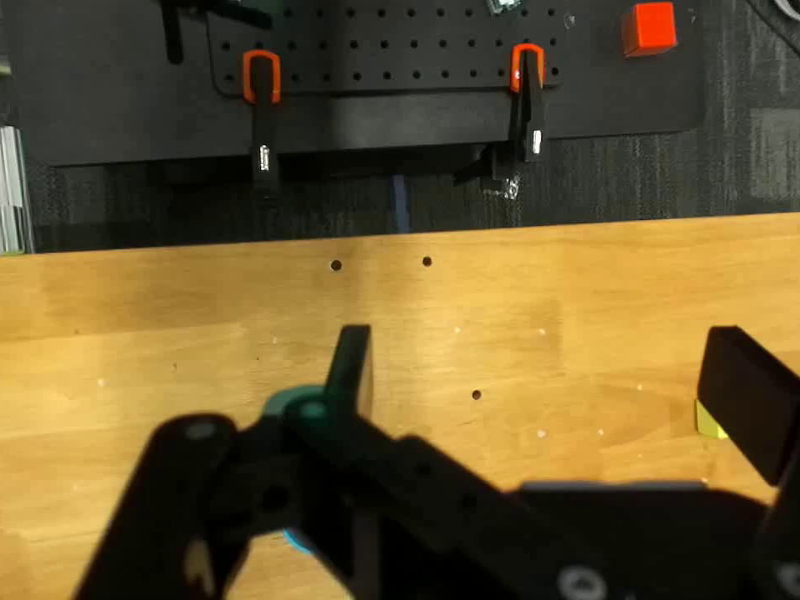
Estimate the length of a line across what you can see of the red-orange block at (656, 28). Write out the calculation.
Actual size ≈ 4.9 cm
Opposite edges: (623, 31), (675, 27)
Apparent size = sqrt((675 - 623)^2 + (31 - 27)^2) = 52 px
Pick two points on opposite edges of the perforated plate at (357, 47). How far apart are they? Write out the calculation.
Actual size ≈ 32.1 cm
Opposite edges: (212, 49), (564, 41)
Apparent size = sqrt((564 - 212)^2 + (49 - 41)^2) = 352 px
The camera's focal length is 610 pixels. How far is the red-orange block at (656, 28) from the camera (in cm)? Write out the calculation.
Distance from the camera = focal length * actual size / apparent size = 610 * 4.9 / 52 = 57.5 cm
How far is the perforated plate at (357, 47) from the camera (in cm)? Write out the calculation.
Distance from the camera = focal length * actual size / apparent size = 610 * 32.1 / 352 = 55.6 cm
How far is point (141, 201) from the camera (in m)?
1.24
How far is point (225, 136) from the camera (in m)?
0.53
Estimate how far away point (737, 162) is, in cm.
163.0
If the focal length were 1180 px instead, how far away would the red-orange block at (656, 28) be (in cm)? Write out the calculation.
Distance from the camera = focal length * actual size / apparent size = 1180 * 4.9 / 52 = 111.2 cm
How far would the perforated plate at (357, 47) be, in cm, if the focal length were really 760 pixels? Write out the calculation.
Distance from the camera = focal length * actual size / apparent size = 760 * 32.1 / 352 = 69.3 cm
